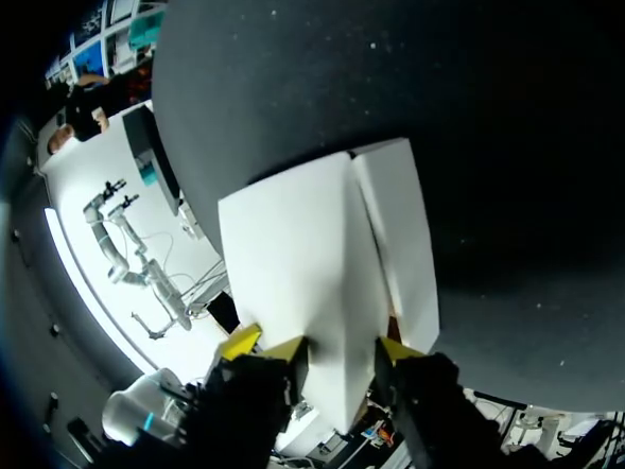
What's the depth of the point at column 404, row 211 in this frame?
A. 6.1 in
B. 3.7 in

B

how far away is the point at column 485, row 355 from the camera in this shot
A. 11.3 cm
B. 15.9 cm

A

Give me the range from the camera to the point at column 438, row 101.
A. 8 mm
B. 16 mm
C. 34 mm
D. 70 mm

D

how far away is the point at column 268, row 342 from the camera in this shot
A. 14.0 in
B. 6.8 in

B

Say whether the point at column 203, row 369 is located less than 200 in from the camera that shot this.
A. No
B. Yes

B

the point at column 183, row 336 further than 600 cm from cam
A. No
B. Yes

A

